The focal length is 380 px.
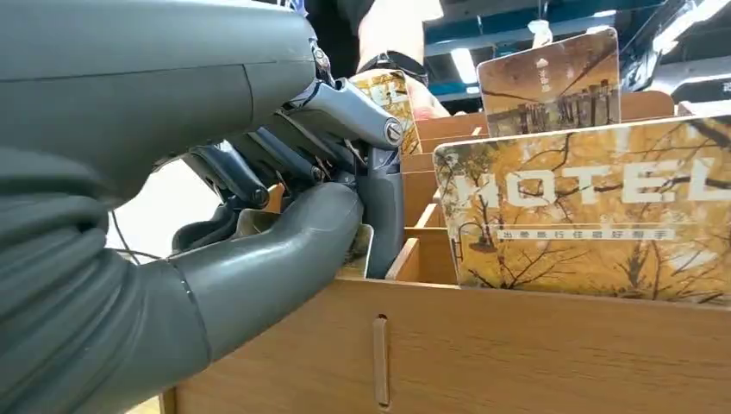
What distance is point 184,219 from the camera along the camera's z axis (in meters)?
0.62

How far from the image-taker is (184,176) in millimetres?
626

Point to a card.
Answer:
(358, 254)
